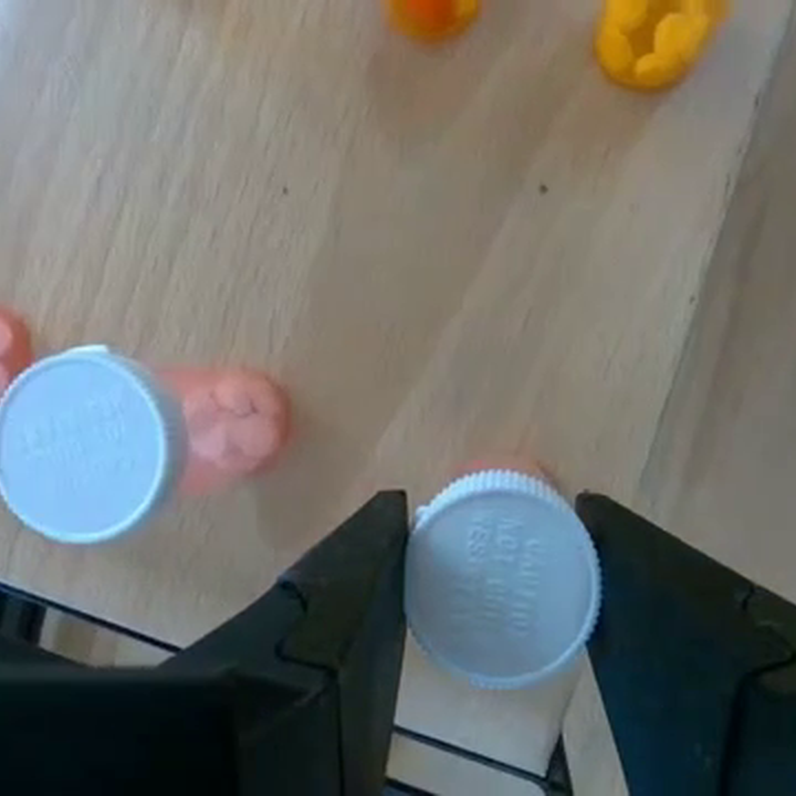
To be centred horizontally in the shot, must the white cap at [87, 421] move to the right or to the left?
right
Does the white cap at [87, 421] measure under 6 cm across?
yep
